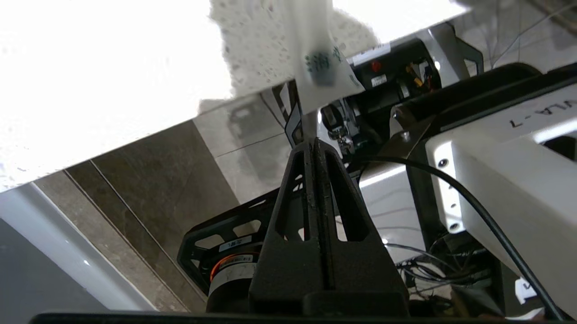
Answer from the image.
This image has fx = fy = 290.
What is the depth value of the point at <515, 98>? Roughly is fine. Approximately 30 cm.
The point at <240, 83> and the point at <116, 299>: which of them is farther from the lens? The point at <116, 299>.
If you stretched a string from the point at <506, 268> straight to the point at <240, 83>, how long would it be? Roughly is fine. Approximately 38 cm.
